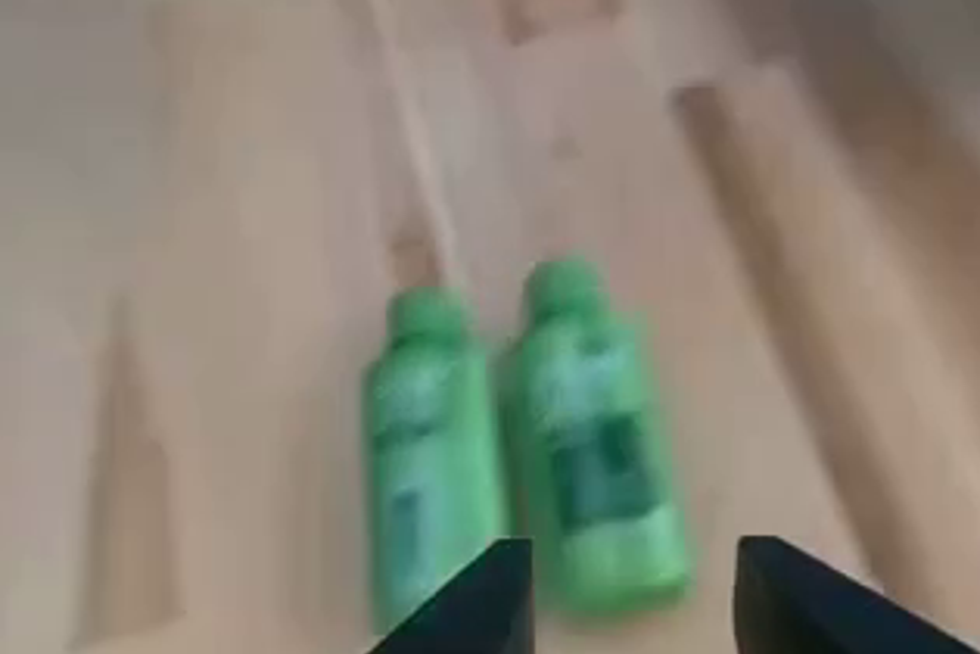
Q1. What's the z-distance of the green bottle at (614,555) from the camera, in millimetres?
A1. 249mm.

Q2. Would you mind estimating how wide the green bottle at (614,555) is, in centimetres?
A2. 3.9cm.

